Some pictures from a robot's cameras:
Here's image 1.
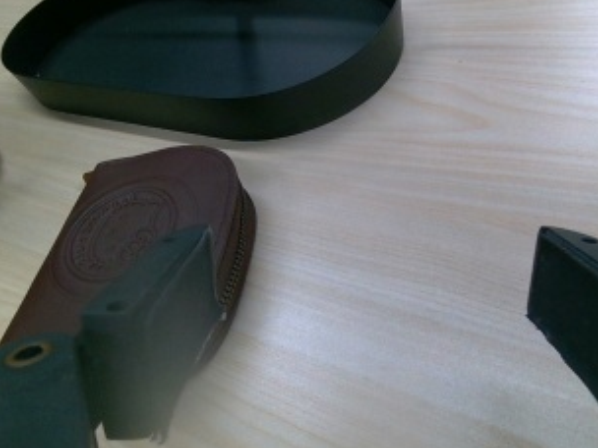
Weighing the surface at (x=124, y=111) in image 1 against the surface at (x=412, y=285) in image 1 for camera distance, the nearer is the surface at (x=412, y=285) in image 1.
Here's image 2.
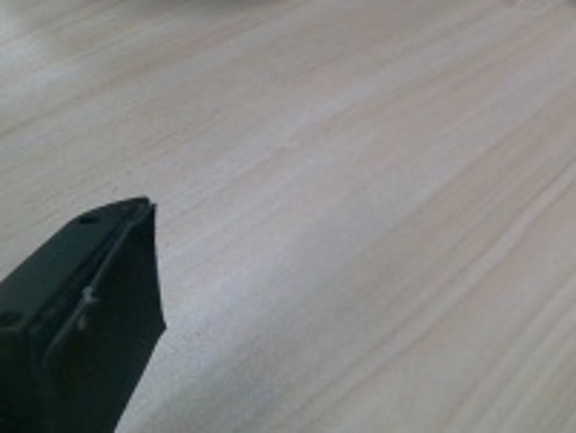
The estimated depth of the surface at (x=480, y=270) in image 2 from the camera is 0.177 m.
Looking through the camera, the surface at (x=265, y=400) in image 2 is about 0.148 m away.
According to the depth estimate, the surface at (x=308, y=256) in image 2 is 0.169 m from the camera.
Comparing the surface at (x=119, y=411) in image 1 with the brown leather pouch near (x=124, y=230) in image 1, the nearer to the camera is the surface at (x=119, y=411) in image 1.
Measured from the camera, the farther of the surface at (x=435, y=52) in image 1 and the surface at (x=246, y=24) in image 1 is the surface at (x=246, y=24) in image 1.
